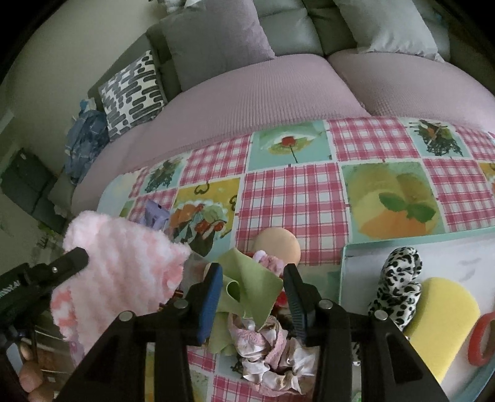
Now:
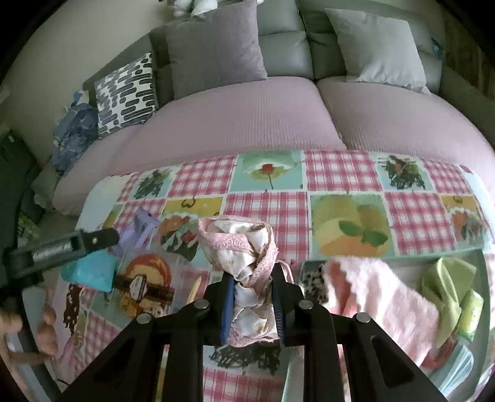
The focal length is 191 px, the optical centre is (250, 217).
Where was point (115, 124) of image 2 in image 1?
[125, 125]
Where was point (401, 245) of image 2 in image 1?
[449, 219]
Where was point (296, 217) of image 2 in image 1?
[329, 192]
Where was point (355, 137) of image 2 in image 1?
[379, 104]
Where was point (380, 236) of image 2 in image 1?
[426, 209]
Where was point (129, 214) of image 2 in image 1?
[140, 209]
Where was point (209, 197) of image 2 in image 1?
[225, 179]
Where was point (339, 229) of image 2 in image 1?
[381, 203]
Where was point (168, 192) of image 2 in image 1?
[179, 180]
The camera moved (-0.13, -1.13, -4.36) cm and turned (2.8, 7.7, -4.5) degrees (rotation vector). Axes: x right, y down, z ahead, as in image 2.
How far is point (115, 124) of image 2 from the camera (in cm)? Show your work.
In image 1: (125, 125)
Lens distortion: too large to triangulate
Depth: about 69.0 cm
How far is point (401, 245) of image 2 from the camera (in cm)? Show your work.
In image 1: (449, 219)
Lens distortion: too large to triangulate
Depth: about 18.8 cm
